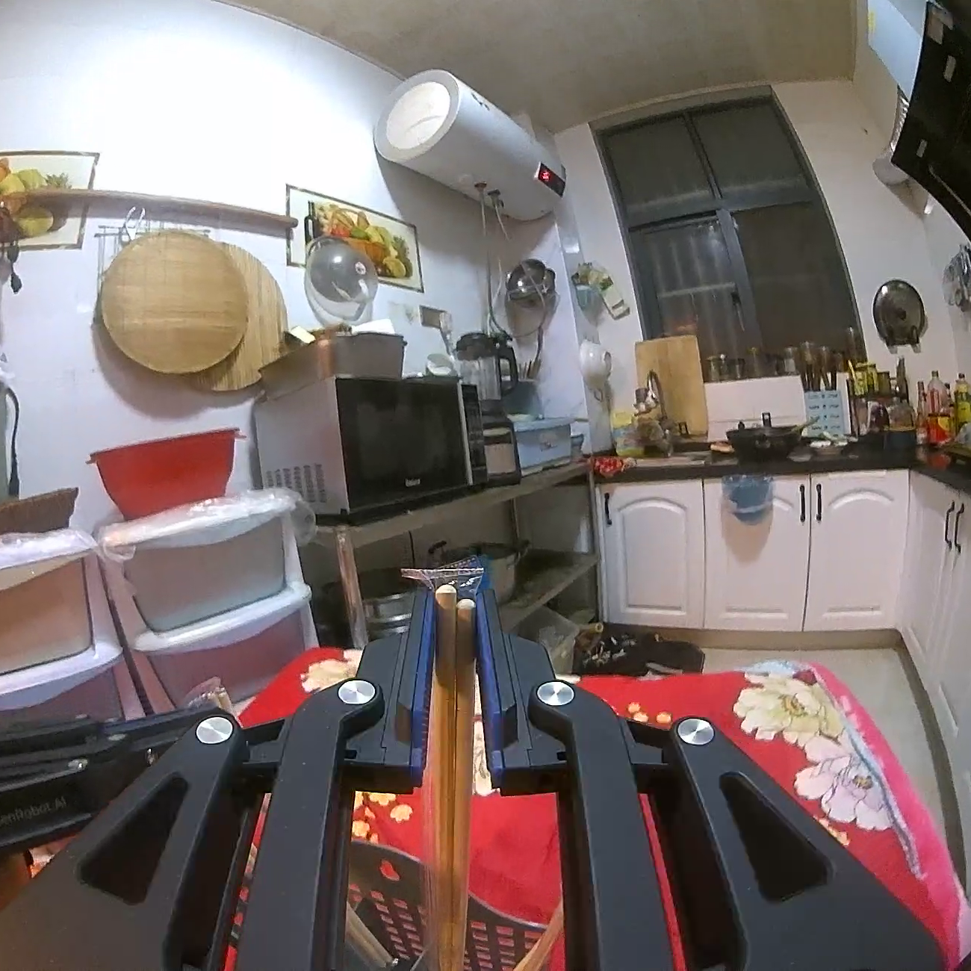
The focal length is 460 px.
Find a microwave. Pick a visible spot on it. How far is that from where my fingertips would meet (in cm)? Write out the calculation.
Where the fingertips would meet: at (457, 617), depth ~ 12.9 cm
Microwave: at (360, 447), depth ~ 86.4 cm
Ahead = object depth - fingertip depth = 86.4 - 12.9 = 73.5 cm
Right of the fingertips ~ -18.0 cm
Down from the fingertips ~ -12.0 cm
Distance = sqrt(ahead**2 + right**2 + down**2) = sqrt(73.5**2 + (-18.0)**2 + (-12.0)**2) = 76.6 cm
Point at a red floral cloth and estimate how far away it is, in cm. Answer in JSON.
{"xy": [792, 716], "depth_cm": 35.9}
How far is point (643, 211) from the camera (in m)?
2.00
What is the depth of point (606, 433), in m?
2.13
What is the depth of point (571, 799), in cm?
6.2
